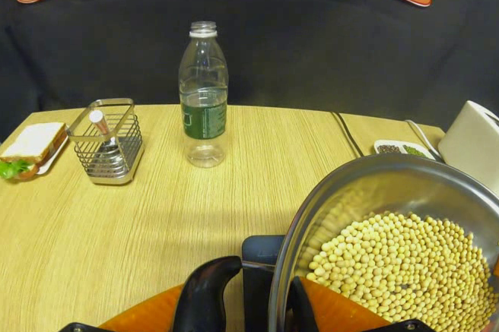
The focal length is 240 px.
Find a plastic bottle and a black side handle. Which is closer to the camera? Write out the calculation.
Plastic bottle: at (205, 64), depth: about 22.8 cm
Black side handle: at (198, 331), depth: about 7.7 cm
Compare the depths: 7.7 < 22.8
Closer to the camera: black side handle
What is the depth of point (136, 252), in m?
0.229
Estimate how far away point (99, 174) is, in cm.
28.9
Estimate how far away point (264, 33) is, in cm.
41.1
